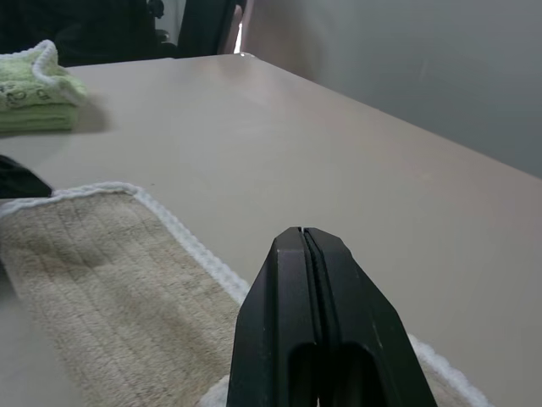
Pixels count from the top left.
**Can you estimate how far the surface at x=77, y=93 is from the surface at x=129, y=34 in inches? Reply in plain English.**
Straight line: 24 inches.

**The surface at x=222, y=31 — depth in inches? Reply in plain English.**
Roughly 34 inches from the viewpoint.

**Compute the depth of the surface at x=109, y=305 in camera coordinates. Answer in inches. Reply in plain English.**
7 inches.

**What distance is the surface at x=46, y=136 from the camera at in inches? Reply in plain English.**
Somewhere near 14 inches.

